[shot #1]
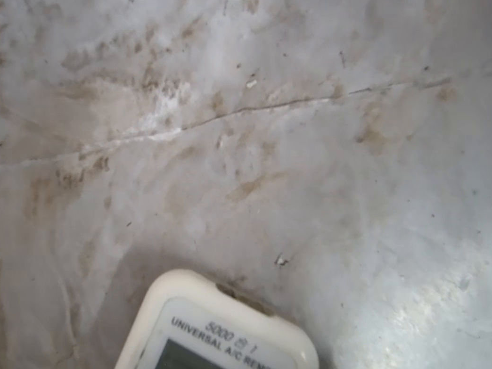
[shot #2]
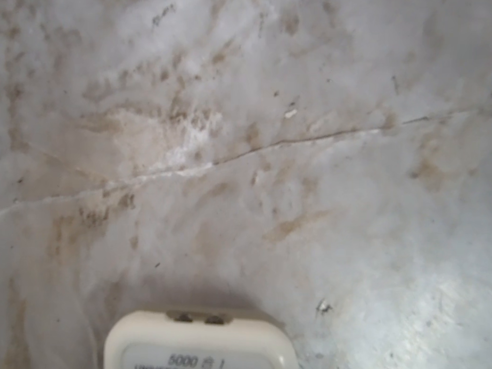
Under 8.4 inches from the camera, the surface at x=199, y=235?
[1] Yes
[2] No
[1]

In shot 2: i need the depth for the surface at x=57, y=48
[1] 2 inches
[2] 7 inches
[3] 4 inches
[3]

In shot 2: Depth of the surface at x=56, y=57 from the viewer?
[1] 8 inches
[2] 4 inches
[2]

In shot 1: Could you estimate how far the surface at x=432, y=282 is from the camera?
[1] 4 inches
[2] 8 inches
[1]

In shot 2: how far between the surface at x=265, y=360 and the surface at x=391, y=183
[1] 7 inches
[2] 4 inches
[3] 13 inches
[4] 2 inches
[4]

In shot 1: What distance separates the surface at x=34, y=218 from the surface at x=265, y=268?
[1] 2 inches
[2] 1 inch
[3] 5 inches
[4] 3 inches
[4]

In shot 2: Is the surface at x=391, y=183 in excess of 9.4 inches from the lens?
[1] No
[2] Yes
[1]

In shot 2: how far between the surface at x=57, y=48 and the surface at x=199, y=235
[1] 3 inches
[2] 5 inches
[1]

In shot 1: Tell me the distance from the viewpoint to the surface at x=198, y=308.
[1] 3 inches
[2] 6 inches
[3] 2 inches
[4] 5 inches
[1]

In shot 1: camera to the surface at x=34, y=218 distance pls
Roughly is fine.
4 inches

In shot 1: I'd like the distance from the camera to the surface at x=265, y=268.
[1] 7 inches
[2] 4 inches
[2]

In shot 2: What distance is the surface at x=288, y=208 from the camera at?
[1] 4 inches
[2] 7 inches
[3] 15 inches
[1]

